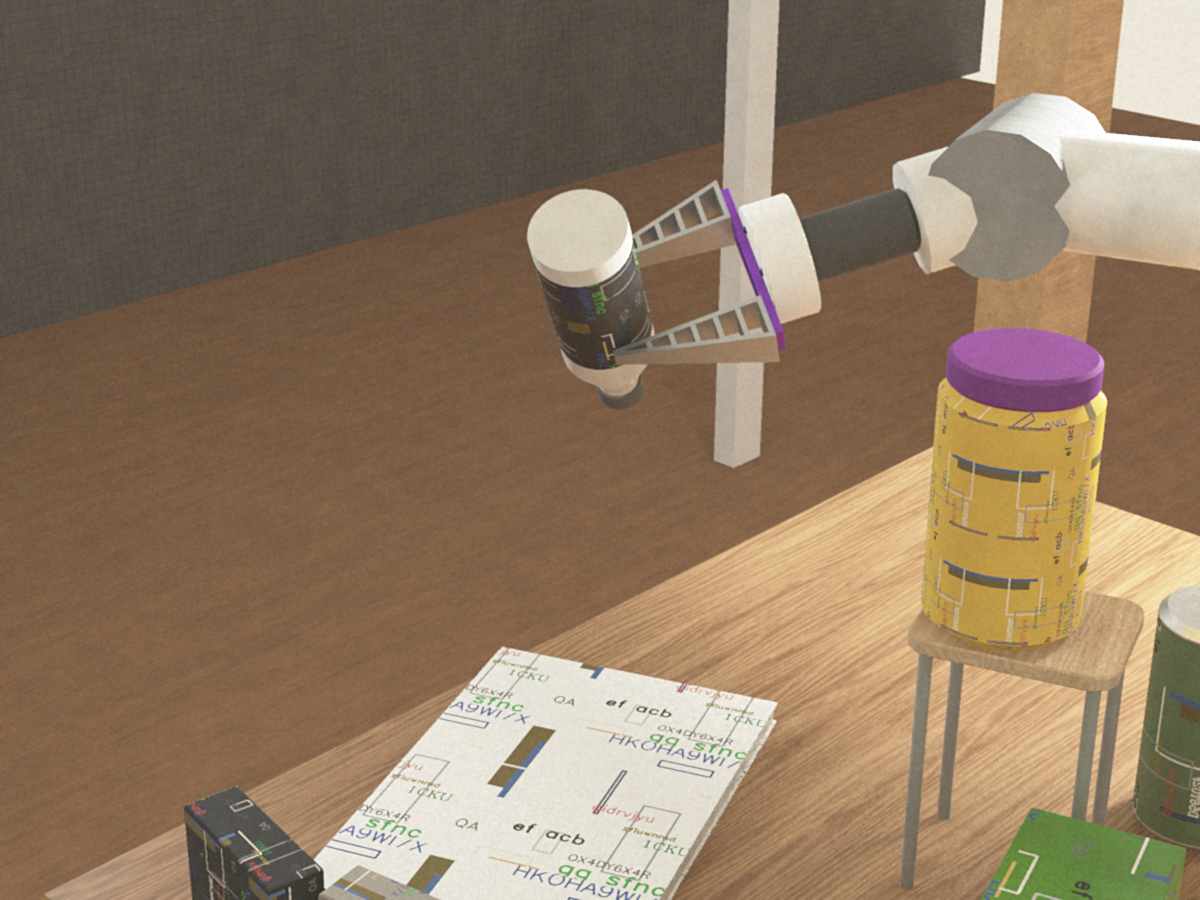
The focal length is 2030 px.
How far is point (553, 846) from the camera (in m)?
0.999
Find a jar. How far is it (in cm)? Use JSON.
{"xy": [1013, 488], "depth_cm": 88.2}
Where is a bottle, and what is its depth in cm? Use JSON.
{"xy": [592, 289], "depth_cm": 118.2}
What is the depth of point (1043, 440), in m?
0.872
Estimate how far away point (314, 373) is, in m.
3.856
